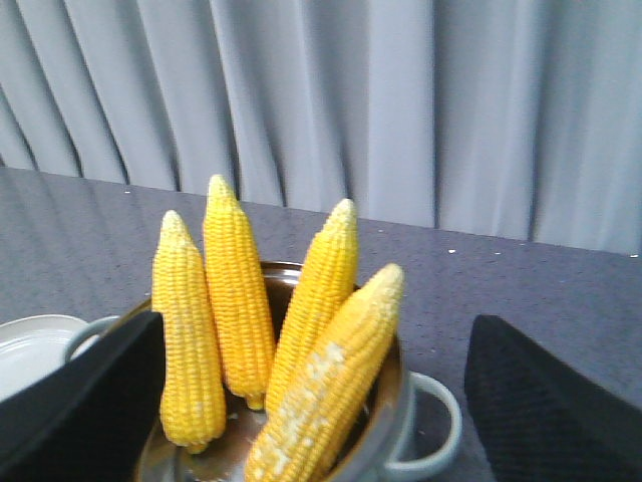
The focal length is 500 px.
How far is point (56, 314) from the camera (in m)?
0.64
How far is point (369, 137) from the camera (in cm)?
69.7
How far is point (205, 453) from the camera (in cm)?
38.3
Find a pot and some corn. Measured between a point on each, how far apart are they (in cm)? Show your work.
Pot: pixel (379, 441), depth ≈ 28.5 cm
Corn: pixel (297, 446), depth ≈ 31.7 cm
Offset across the image ≈ 5.1 cm
Depth offset = 31.7 - 28.5 = 3.2 cm
Straight-line distance = √(offset across the image² + depth offset²) = √(5.1² + 3.2²) = 6.0 cm
